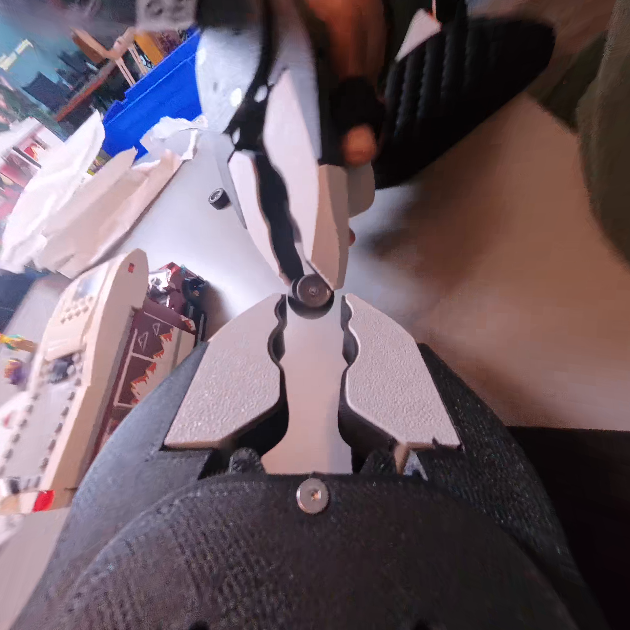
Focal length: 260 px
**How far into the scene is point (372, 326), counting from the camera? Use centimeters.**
10.2 cm

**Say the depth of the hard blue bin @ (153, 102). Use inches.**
20.3 in

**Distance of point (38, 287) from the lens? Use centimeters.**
48.6 cm

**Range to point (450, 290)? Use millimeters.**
158 mm

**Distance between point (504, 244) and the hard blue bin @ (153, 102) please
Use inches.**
26.5 in

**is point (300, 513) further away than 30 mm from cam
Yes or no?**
yes

